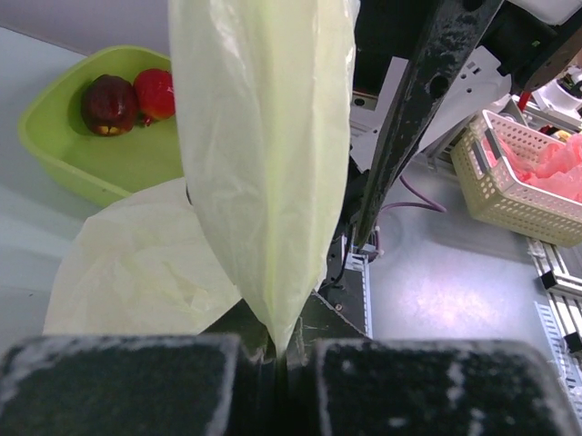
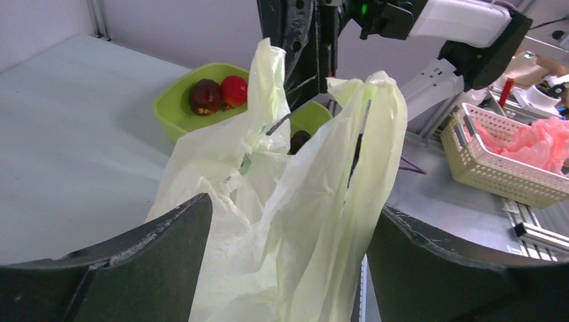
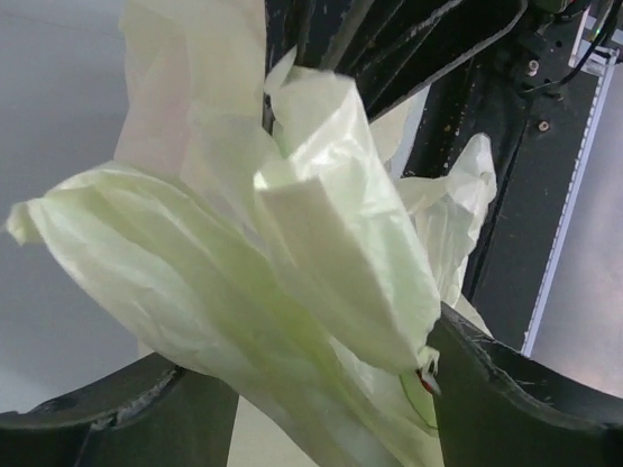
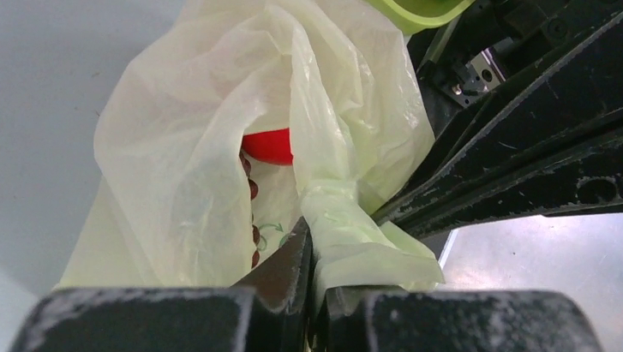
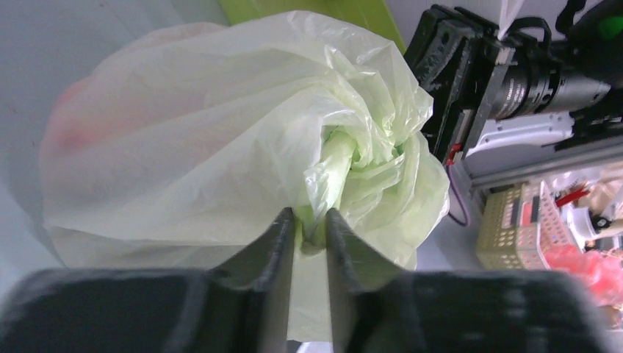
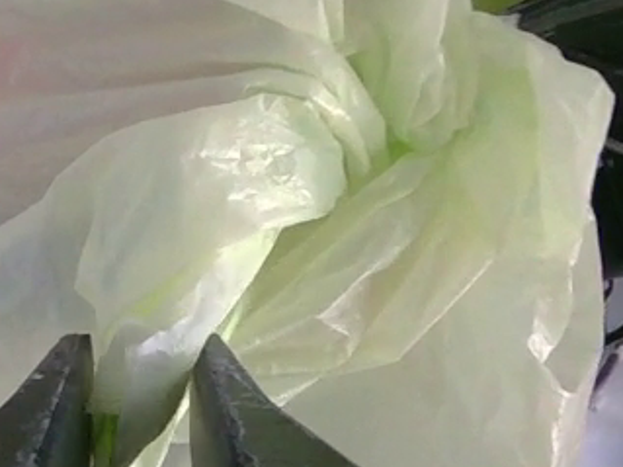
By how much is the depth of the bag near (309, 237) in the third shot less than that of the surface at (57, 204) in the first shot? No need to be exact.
406 mm
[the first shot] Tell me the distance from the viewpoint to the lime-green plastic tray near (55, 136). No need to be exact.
517 mm
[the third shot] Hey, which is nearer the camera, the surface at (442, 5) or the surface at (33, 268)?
the surface at (442, 5)
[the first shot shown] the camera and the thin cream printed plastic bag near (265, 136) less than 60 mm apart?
no
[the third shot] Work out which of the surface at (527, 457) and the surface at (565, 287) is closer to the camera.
the surface at (527, 457)
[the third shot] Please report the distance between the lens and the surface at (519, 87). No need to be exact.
435 mm
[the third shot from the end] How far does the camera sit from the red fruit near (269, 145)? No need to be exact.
322 mm
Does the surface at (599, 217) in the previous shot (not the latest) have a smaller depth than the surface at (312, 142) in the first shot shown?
no
